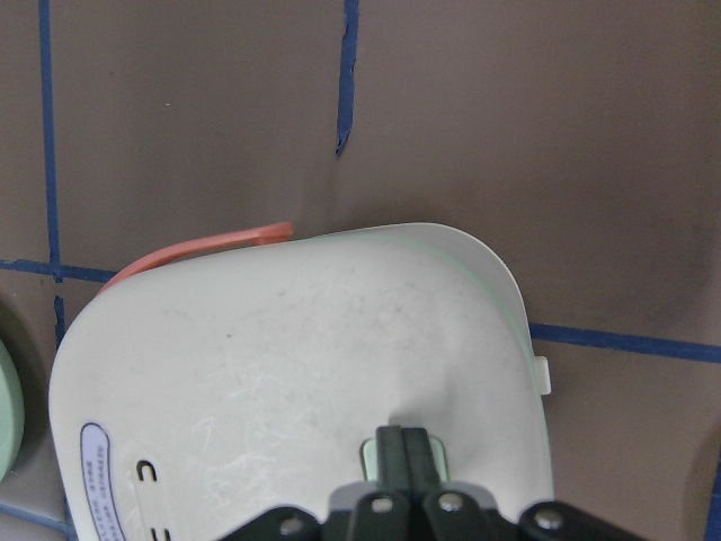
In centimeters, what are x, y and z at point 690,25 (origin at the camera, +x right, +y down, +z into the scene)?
(17.0, -12.7, 27.2)

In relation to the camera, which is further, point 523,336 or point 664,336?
point 664,336

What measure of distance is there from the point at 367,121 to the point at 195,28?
0.457 feet

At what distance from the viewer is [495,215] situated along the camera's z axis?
316mm

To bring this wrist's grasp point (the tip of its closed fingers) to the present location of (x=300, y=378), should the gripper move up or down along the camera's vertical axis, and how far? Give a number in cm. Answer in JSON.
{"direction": "up", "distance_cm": 2.6}

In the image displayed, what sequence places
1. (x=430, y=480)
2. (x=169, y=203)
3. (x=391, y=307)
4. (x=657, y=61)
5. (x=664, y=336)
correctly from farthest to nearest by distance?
(x=169, y=203)
(x=664, y=336)
(x=657, y=61)
(x=391, y=307)
(x=430, y=480)

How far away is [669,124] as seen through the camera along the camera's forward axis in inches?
11.09

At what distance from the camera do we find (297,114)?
0.343 m

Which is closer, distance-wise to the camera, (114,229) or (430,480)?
(430,480)

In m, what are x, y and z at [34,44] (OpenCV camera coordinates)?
(-0.255, -0.171, 0.396)

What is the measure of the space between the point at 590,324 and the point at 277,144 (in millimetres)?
229

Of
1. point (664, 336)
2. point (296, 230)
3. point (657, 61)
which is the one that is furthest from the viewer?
point (296, 230)

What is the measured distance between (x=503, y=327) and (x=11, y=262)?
441 millimetres

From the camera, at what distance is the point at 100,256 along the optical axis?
0.409 metres

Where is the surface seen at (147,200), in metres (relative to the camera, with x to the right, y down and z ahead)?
(-0.164, -0.050, 0.388)

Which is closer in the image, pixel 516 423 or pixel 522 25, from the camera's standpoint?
pixel 516 423

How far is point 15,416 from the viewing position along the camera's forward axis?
43.1cm

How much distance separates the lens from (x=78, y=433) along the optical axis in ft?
0.628

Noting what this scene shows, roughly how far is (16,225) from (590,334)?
17.60 inches

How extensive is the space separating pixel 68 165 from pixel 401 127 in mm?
267

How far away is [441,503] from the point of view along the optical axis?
11.3 cm

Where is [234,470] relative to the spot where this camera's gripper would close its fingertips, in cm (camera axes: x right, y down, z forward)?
(-5.4, 0.7, 1.2)

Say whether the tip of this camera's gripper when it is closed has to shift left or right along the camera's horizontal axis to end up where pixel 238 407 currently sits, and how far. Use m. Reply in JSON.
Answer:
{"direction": "left", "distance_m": 0.053}

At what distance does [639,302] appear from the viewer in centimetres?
30.0

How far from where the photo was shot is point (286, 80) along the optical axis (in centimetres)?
34.1

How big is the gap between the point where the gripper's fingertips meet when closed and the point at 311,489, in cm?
3.1

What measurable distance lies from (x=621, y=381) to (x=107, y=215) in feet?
1.243
